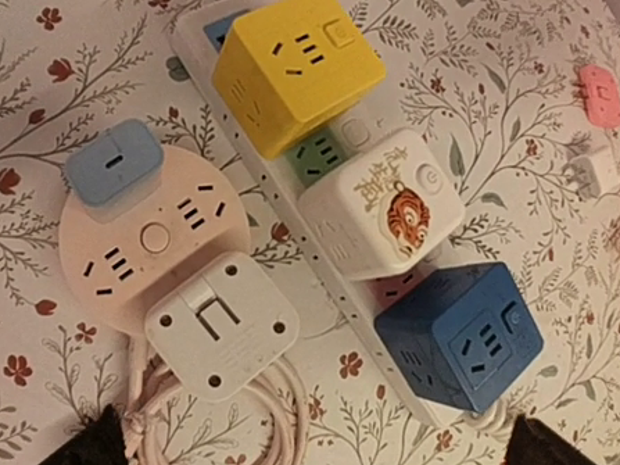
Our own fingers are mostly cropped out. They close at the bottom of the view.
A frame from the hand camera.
the white power strip seen at (357,132) offset from fingertips (inches) = 0.9 right; 0.3 up; 8.3 forward
the yellow socket cube seen at (296,63) offset from fingertips (inches) = 0.4 left; 2.3 up; 6.1 forward
end effector to the white plug seen at (222,328) axial (inches) = 4.2
left/right shift for the white plug seen at (222,328) (inches) = 1.7 left
distance, fingertips to the blue cube seen at (462,335) (inches) = 5.5
